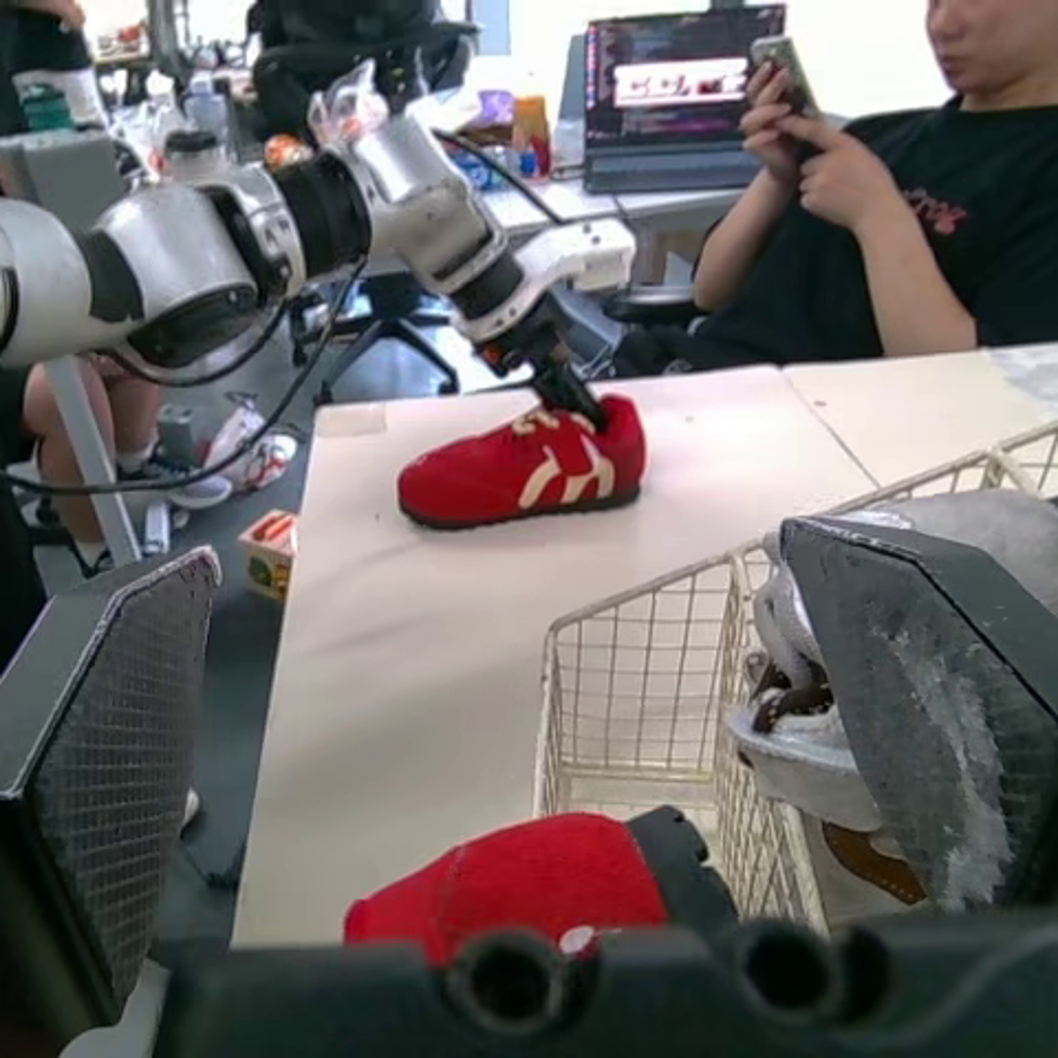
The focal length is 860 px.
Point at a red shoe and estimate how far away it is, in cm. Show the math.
Position in the image: (545, 463)
Edge pixels: (398, 482), (645, 447)
Size in the image = sqrt((645 - 398)^2 + (482 - 447)^2) = 249 px
Physical size: about 16.0 cm
Depth = focal length * physical size / size in the image = 860 * 16.0 / 249 = 55.3 cm
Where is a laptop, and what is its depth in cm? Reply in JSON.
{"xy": [664, 76], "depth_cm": 134.1}
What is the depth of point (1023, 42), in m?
0.886
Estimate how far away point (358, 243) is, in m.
0.443
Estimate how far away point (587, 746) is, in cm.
40.8
